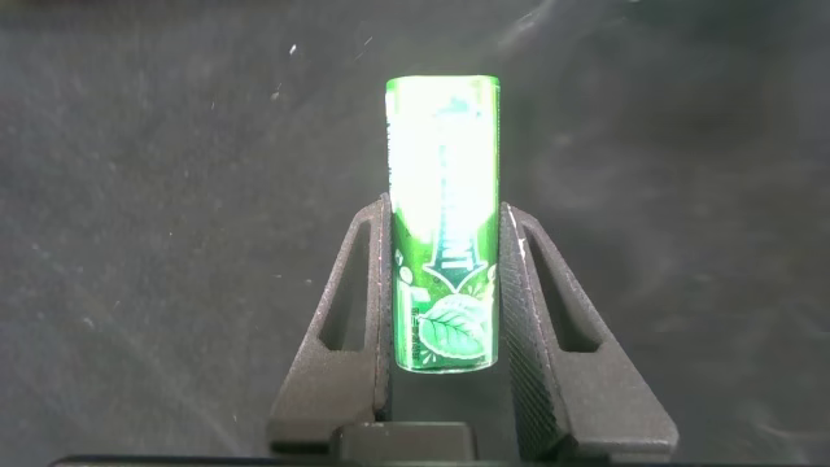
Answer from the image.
Operator: Tell me the distance from the camera to the green mint pack. Use centimeters. Format: JSON
Robot: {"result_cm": 10.4}
Operator: i wonder if the green mint pack is wider than 5.9 centimetres
Format: JSON
Robot: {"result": false}
Operator: Before I go further, how long is the green mint pack (centimeters)? Format: JSON
Robot: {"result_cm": 7.6}
